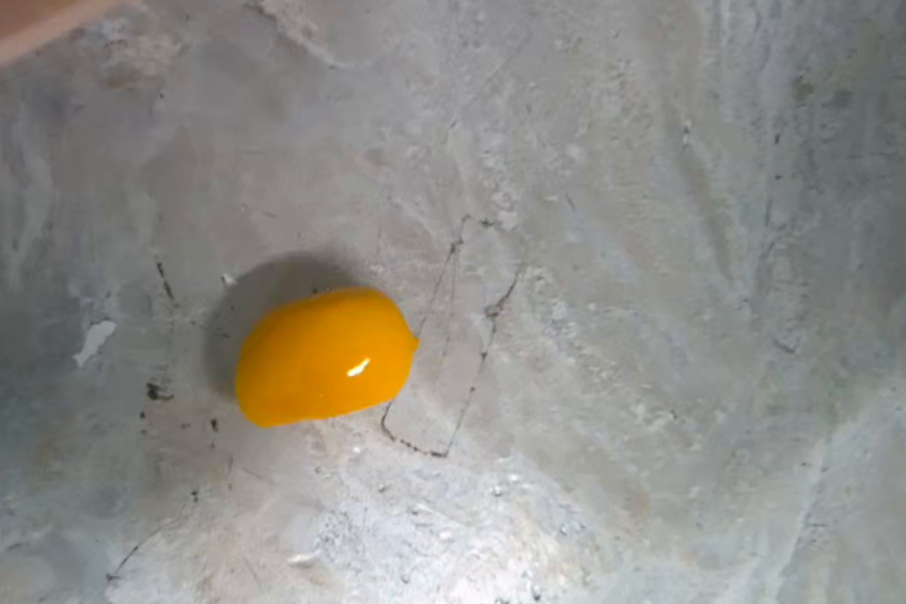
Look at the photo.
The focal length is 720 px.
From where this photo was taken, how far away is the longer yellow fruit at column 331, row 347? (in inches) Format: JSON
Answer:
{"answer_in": 5.9}
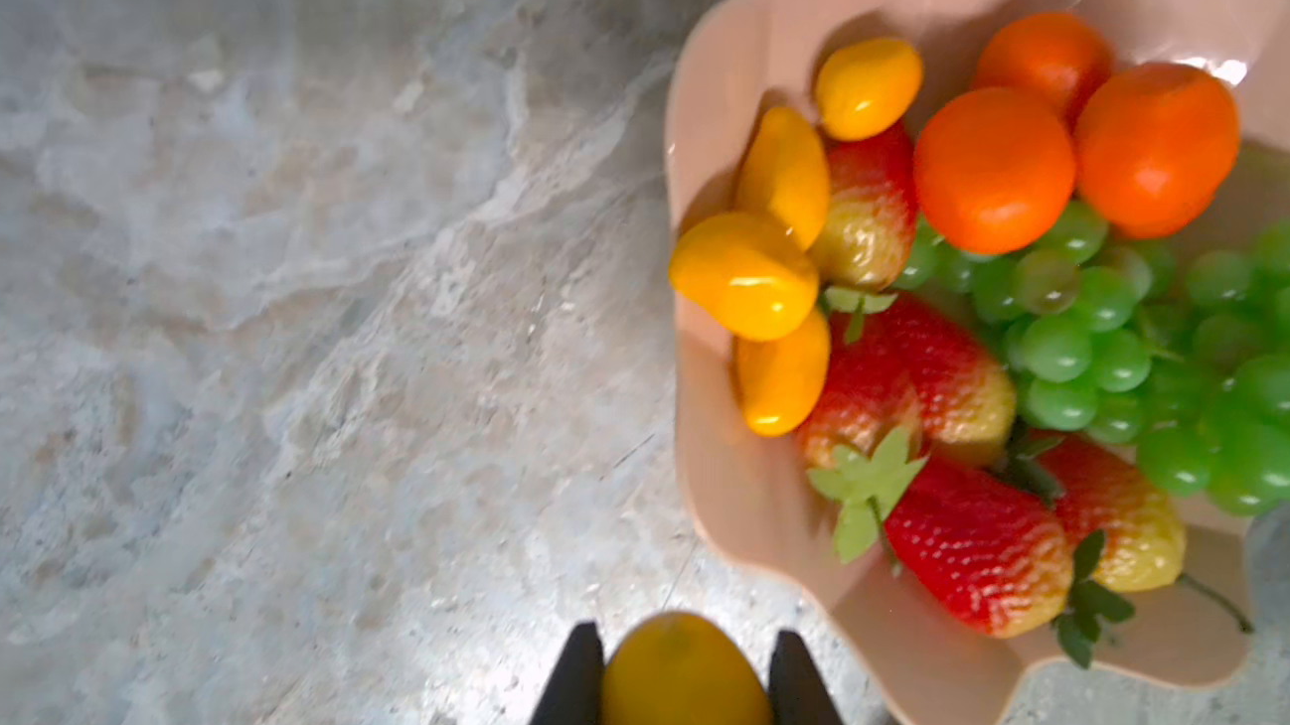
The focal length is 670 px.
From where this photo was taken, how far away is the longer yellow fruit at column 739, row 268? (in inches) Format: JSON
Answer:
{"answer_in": 6.4}
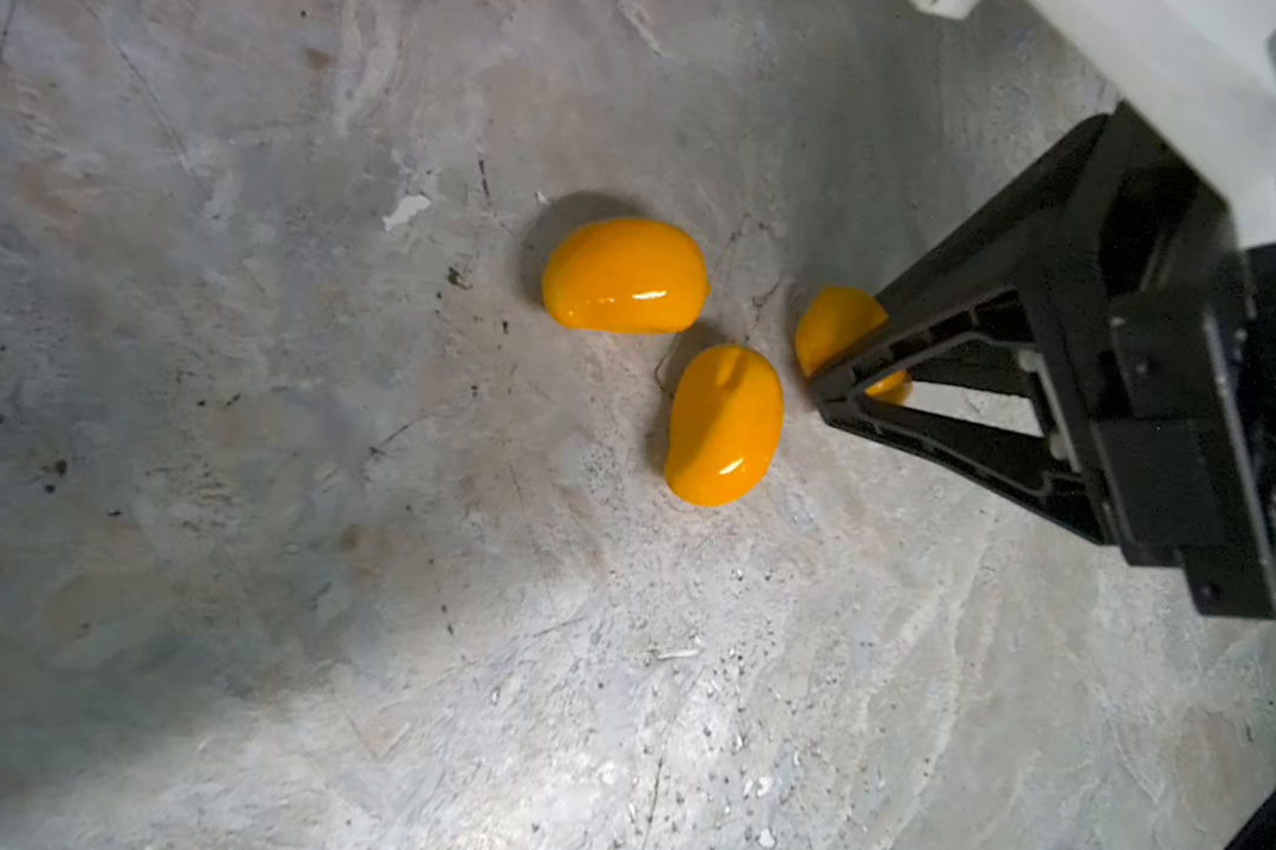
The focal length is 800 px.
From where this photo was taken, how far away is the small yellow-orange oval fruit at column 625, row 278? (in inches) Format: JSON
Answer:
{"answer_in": 7.0}
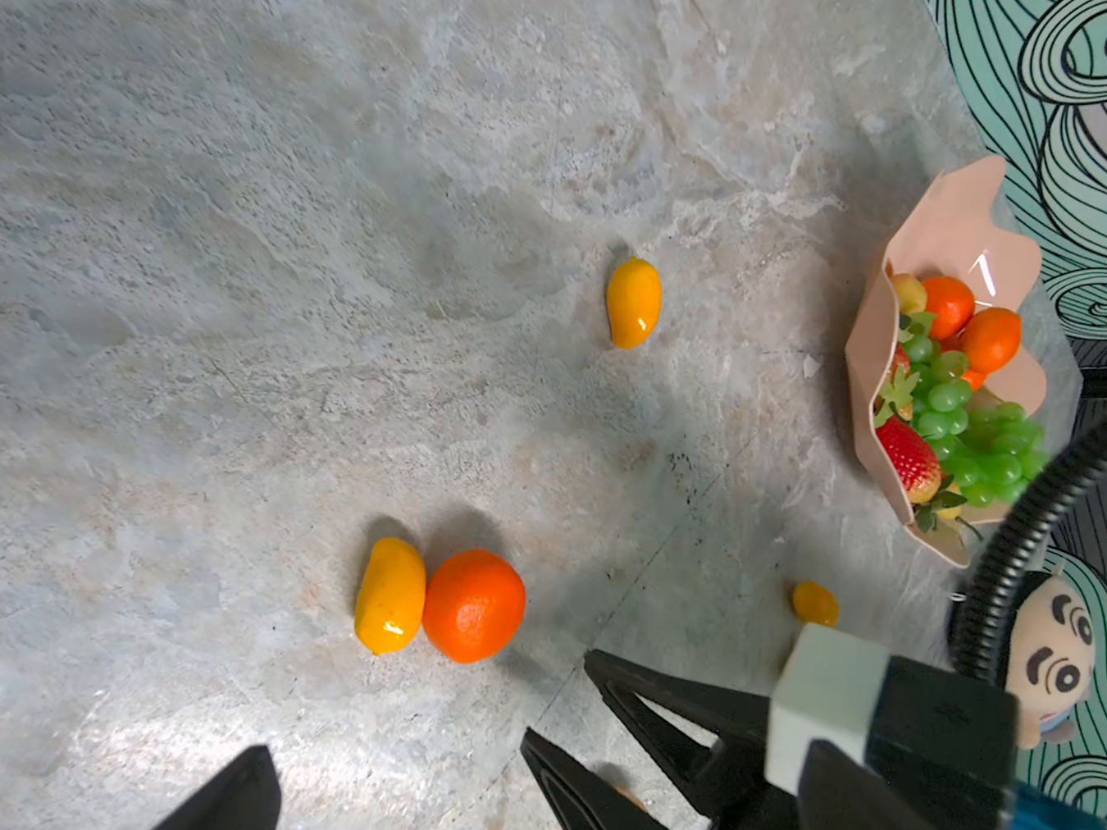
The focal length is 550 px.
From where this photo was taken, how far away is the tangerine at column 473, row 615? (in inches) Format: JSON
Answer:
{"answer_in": 8.3}
